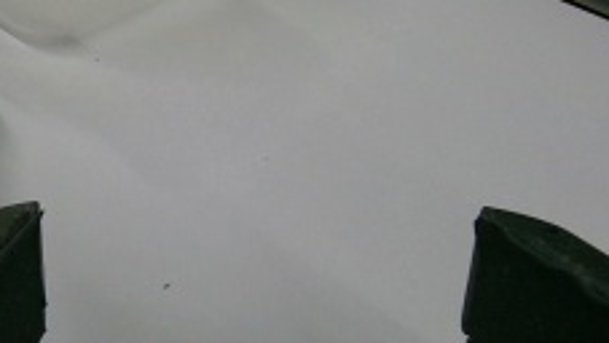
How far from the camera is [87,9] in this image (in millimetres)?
226

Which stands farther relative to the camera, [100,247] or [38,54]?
[38,54]

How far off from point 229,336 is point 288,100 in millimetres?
114

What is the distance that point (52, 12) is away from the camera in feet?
0.698

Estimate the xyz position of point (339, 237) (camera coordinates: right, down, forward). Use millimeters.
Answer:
(11, 22, 198)

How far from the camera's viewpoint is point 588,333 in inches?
3.06

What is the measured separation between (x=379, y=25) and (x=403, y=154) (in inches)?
3.86

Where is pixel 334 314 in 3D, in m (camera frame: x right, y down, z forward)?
(0.008, 0.042, 0.175)

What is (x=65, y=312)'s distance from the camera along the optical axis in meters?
0.149

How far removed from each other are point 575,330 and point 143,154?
152mm

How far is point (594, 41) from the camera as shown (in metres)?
0.358

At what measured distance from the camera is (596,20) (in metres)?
0.382

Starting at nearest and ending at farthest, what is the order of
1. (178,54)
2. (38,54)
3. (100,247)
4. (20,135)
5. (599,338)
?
(599,338)
(100,247)
(20,135)
(38,54)
(178,54)

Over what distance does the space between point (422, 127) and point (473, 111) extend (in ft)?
0.107

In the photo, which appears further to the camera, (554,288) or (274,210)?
(274,210)

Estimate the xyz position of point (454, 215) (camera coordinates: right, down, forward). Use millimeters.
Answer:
(52, 16, 222)

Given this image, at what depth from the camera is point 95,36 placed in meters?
0.239

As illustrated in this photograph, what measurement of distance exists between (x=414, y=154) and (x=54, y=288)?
147 millimetres

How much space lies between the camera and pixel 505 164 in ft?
0.827

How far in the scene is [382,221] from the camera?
0.209 m

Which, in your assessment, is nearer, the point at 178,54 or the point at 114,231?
the point at 114,231

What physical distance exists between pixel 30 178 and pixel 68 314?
0.173 feet

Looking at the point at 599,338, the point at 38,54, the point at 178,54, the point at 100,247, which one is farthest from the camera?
the point at 178,54
